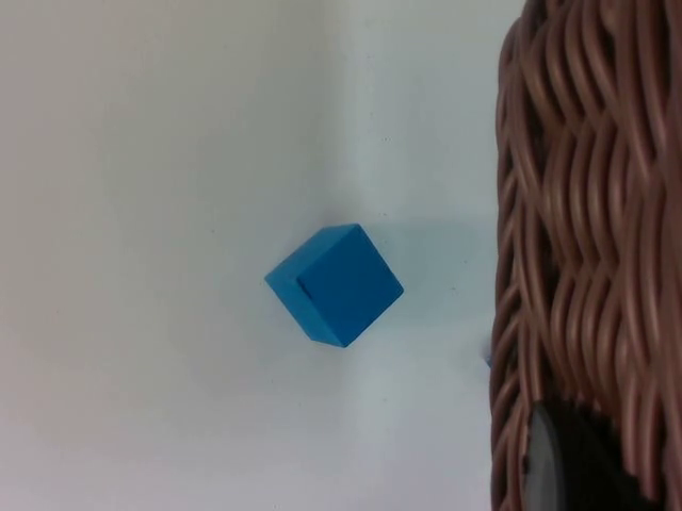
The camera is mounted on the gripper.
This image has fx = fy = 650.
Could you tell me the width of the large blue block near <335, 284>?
6.2 cm, roughly.

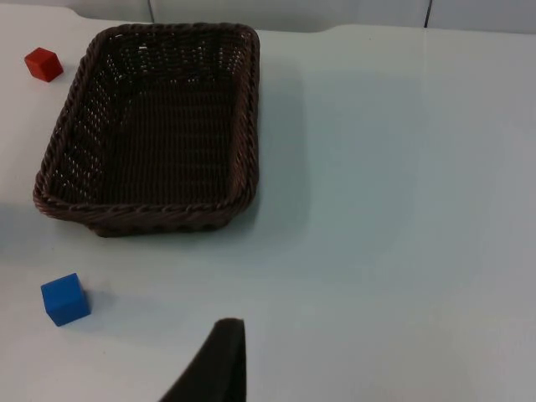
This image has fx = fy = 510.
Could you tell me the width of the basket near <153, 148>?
18.8 cm, roughly.

